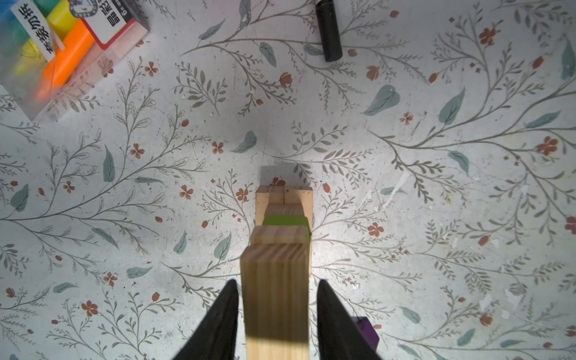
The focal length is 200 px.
Operator: Wedging a spacer between the purple block located at (364, 323) and the pale wood block located at (273, 265), should it be placed just right or left of the purple block located at (364, 323) in the image?
Robot: left
Operator: Were the purple block located at (364, 323) dragged directly away from the gripper, would it drift left or right in this view?
Robot: right
Operator: If a point cloud filter discards everything nearer than a cutoff distance, which of the purple block located at (364, 323) or the pale wood block located at (273, 265) could survive while the other is cut?
Robot: the purple block
Operator: Moving straight at a fixed speed, which of the purple block located at (364, 323) or the pale wood block located at (273, 265) would take the camera more seconds to touch?
Robot: the purple block
